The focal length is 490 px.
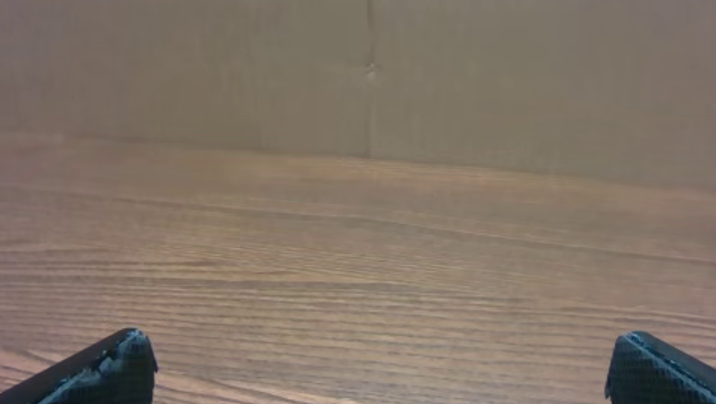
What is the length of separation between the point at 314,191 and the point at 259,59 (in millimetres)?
185

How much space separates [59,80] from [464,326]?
2.068ft

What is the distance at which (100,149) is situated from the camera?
0.671 meters

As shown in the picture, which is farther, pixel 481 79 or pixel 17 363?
pixel 481 79

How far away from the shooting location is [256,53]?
0.603m

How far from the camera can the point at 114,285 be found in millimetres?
414

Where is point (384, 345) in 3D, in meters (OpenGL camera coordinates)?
(0.019, -0.102, -0.354)

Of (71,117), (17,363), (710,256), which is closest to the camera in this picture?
(17,363)

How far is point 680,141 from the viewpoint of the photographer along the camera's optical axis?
553 millimetres

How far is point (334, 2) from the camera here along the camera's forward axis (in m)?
0.555

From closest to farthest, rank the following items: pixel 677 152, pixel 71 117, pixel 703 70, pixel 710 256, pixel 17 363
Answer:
pixel 17 363
pixel 710 256
pixel 703 70
pixel 677 152
pixel 71 117

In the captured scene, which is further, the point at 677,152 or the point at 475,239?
the point at 677,152

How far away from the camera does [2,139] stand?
702 millimetres

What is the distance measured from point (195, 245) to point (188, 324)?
108mm

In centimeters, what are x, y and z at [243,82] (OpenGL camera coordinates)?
(-14.5, 15.3, -62.5)

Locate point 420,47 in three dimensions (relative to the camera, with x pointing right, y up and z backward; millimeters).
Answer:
(74, 180, -562)

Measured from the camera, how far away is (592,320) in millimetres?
374

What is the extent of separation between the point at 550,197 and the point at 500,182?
61 mm

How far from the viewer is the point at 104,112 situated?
0.686 m

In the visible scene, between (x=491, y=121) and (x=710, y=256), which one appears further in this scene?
(x=491, y=121)

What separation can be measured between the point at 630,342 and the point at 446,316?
298 millimetres

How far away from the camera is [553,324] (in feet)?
1.216

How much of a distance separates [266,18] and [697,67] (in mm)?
493
